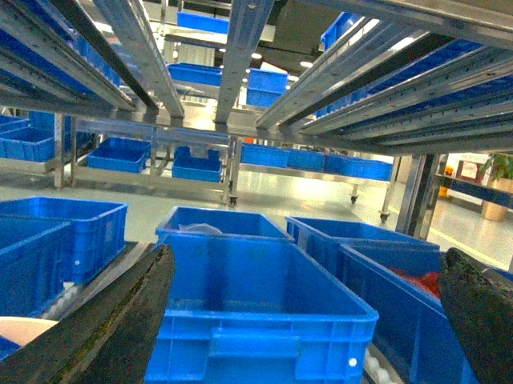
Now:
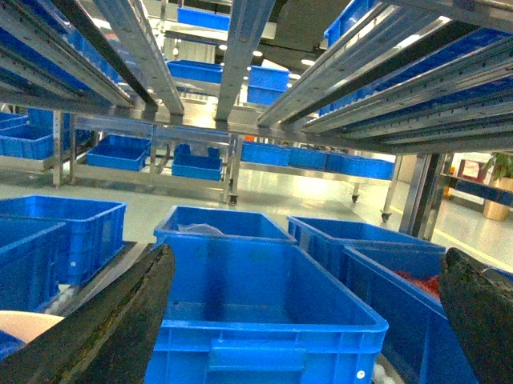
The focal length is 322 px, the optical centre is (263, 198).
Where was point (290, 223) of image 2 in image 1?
[289, 223]
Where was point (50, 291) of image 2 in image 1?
[56, 289]
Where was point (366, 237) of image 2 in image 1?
[363, 236]
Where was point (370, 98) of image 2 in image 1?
[364, 101]
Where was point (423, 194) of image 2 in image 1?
[418, 195]
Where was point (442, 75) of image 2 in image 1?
[430, 79]
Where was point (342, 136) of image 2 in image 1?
[339, 137]
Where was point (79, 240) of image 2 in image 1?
[83, 239]
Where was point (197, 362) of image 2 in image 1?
[198, 349]
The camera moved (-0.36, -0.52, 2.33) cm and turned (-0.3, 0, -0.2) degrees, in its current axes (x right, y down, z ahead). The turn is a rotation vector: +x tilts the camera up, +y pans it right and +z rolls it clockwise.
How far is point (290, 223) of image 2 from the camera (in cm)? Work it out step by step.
In image 1: (289, 223)
Lens distortion: small
Without the rotation = (289, 223) rotated by (0.3, 0, 0.2) degrees = (289, 221)
Disparity in y = 221 - 223 = -2 px, too small to triangulate
Estimated depth ≈ 119.2 cm
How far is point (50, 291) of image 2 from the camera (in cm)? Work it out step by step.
In image 1: (56, 289)
Lens distortion: small
Without the rotation = (56, 289) rotated by (0.3, 0, 0.2) degrees = (56, 286)
Disparity in x = 56 - 50 = 6 px, too small to triangulate
Estimated depth ≈ 69.1 cm
